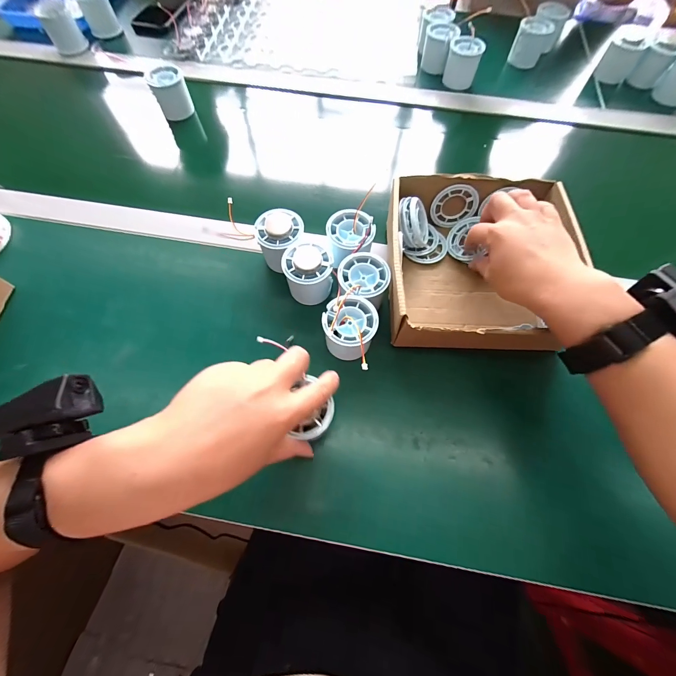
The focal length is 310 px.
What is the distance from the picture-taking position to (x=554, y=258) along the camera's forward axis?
0.896 ft

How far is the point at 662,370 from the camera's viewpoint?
0.695 ft

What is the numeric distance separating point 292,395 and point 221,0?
85.4 centimetres

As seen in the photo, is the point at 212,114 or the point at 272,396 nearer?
the point at 272,396

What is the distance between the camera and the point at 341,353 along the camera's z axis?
1.145 ft

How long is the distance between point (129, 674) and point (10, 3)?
4.846 feet

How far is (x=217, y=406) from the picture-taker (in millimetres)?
207

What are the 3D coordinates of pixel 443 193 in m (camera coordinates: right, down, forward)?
(0.130, -0.178, 0.385)

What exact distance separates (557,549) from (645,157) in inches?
41.30

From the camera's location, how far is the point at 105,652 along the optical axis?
0.774 metres

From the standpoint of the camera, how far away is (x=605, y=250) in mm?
977

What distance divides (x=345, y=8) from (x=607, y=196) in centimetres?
89.5

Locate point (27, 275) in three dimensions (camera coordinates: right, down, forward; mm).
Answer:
(-384, -78, 388)

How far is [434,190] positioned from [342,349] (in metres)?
0.226

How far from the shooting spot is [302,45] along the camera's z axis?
0.594 metres

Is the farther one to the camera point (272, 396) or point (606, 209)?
point (606, 209)

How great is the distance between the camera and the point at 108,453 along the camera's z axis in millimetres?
187

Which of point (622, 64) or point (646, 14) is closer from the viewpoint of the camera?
point (622, 64)

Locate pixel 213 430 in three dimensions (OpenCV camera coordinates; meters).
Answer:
(-0.079, 0.058, 0.197)

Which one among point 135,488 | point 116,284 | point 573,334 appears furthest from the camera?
point 116,284

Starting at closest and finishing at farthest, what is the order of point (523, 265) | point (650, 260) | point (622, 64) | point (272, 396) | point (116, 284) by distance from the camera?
1. point (272, 396)
2. point (523, 265)
3. point (116, 284)
4. point (622, 64)
5. point (650, 260)

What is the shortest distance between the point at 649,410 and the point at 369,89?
63.6cm

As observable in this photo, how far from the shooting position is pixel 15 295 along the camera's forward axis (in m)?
0.375
